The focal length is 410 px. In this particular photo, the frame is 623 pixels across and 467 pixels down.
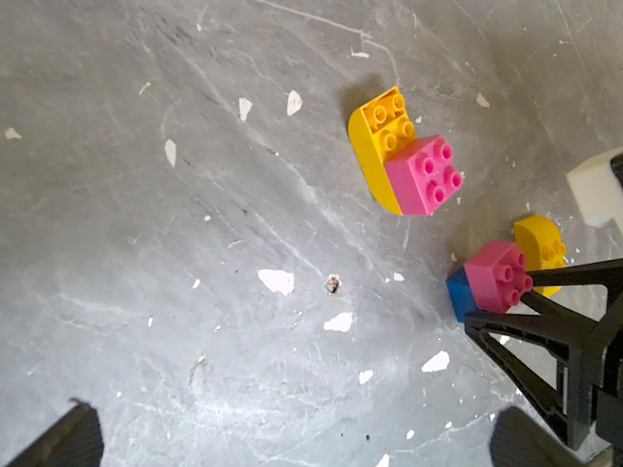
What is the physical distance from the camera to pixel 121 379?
0.174 metres

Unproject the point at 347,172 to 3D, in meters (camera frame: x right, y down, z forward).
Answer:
(0.021, -0.034, 0.238)

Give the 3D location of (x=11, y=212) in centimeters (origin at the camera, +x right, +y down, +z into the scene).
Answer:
(-11.5, -0.8, 14.8)

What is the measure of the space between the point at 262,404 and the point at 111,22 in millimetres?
184

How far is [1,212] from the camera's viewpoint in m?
0.147

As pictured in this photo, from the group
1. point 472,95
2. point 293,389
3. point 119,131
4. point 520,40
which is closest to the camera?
point 119,131

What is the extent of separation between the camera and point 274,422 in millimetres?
218

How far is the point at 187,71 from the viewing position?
0.182 meters

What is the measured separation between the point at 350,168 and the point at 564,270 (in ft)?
0.525

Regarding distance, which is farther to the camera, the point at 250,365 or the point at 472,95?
the point at 472,95

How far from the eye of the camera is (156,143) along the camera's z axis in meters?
0.177

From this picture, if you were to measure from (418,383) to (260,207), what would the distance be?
157 mm

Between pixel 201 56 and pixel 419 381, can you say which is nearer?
pixel 201 56

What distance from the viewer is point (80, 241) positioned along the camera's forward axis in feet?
0.532

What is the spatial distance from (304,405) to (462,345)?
13.4 centimetres

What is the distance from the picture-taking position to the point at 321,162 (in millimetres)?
227

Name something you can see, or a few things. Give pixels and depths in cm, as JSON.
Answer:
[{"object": "blue brick", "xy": [459, 295], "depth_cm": 28.7}]

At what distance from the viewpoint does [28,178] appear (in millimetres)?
150
